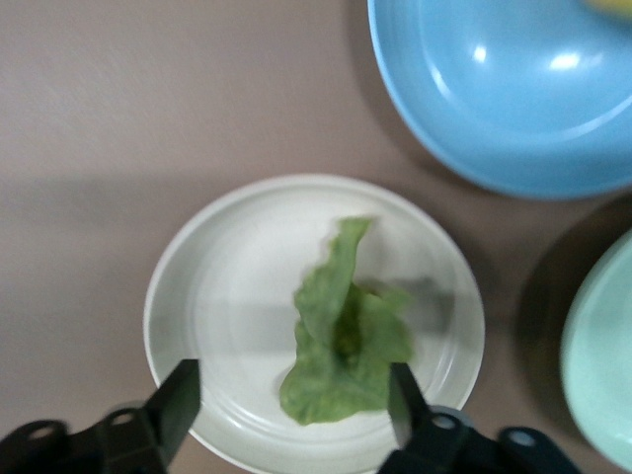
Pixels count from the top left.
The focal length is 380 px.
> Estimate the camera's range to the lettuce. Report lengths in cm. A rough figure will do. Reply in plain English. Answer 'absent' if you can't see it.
Relative to the camera, the lettuce sits at a depth of 22 centimetres.
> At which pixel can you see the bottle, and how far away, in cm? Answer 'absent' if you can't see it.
absent
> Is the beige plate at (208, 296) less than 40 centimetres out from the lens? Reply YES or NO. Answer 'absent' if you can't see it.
YES
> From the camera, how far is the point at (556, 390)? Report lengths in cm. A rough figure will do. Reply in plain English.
The point at (556, 390) is at a depth of 25 centimetres.
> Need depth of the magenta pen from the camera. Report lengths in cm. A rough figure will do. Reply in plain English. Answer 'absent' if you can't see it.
absent
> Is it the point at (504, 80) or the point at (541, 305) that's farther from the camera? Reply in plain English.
Of the two, the point at (504, 80) and the point at (541, 305), the farther is the point at (541, 305).
